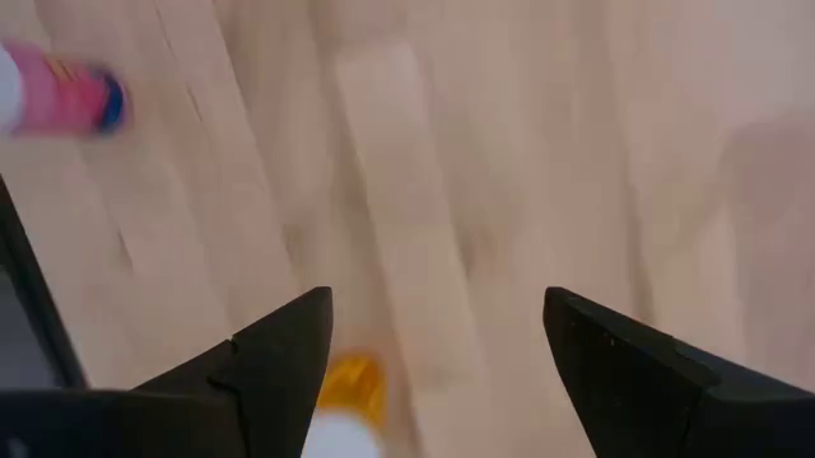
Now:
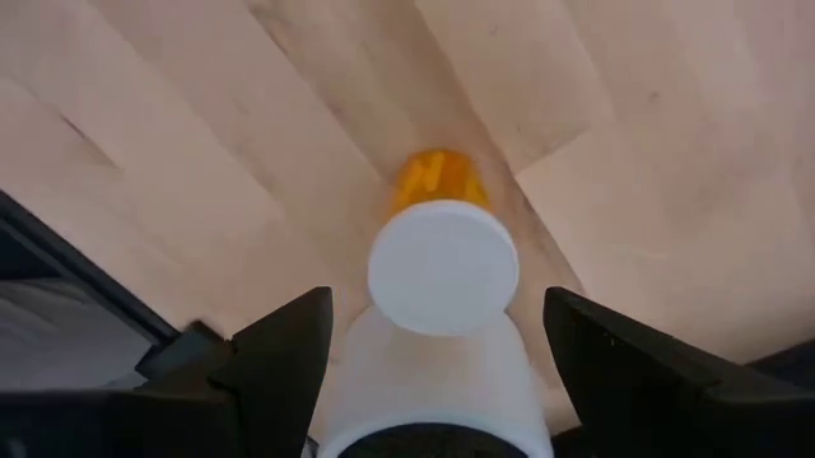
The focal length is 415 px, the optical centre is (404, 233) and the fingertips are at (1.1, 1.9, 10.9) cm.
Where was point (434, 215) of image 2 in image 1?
[339, 425]
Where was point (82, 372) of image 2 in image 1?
out of view
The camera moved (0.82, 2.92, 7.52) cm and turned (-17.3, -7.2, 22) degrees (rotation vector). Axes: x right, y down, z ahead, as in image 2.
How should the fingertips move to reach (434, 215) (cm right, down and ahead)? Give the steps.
Same point in image 1: (339, 425)
Lens distortion: small
Corrected for the turn = (339, 425) rotated by (17.3, 7.2, -22) degrees = (441, 290)
Shift in y = 290 - 215 = 75 px
Pixels from centre = 290 - 233 = 57 px
Depth = (focal length × move down - pixels from centre × move ahead) / shift = (415 × 2.92 - 57 × 7.52) / 75 = (1211.8 - 428.64) / 75 = 783.16 / 75 = 10.4 cm
Right of the camera = (x - centre x) × depth / focal length = (434 - 404) × 10.4 / 415 = 0.8 cm
Down from the camera = (y - centre y) × depth / focal length = (215 - 233) × 10.4 / 415 = -0.5 cm
From the fingertips = (right, down, depth) - fingertips = (0.8, -0.5, 10.4) - (1.1, 1.9, 10.9) = (-0.3, -2.4, -0.5) cm
Would the fingertips close on that exact spot? no
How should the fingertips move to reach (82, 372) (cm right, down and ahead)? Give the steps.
Same point in image 1: out of view, so can't triangulate
Depth by eye ≈ 23.7 cm
Right of the camera ≈ -18.7 cm
Down from the camera ≈ 8.1 cm
From the fingertips = (right, down, depth) - fingertips = (-18.7, 8.1, 23.7) - (1.1, 1.9, 10.9) = (-19.8, 6.2, 12.8) cm
Would the fingertips close on that exact spot? no
